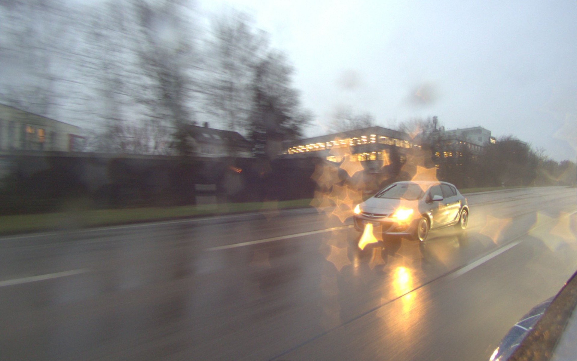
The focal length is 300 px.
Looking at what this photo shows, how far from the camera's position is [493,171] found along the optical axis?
187 ft

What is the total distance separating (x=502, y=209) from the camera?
1457cm

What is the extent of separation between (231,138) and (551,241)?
17.5 m

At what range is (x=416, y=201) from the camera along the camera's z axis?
24.1ft

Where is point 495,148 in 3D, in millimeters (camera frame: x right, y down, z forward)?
(40479, -5270, 57189)

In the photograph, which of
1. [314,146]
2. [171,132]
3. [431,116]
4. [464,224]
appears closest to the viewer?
[464,224]

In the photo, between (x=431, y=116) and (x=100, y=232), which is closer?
(x=100, y=232)

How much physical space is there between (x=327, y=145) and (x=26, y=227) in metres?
24.4

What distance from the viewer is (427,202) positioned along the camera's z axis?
24.5 ft

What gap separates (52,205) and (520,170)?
85719 millimetres

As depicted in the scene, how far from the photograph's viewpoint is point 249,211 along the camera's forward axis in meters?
12.9

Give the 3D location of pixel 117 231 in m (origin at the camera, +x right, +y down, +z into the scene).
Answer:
(-4.56, 1.43, 8.17)

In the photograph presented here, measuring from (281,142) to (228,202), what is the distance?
735cm

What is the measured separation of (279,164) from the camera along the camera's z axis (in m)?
21.1

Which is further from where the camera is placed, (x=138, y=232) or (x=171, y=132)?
(x=171, y=132)

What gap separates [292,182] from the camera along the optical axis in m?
22.4

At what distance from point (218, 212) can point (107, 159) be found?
839cm

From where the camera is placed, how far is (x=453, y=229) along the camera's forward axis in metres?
8.50

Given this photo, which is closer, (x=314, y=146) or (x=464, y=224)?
(x=464, y=224)

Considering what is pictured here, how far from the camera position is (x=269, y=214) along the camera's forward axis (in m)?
12.1

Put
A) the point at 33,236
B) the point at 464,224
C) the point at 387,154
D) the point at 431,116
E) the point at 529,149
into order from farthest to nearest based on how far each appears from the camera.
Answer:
the point at 529,149 → the point at 431,116 → the point at 387,154 → the point at 464,224 → the point at 33,236

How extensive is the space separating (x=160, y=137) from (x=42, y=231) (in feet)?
35.7

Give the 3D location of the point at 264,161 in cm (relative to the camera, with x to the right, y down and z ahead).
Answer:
(-153, -111, 2265)
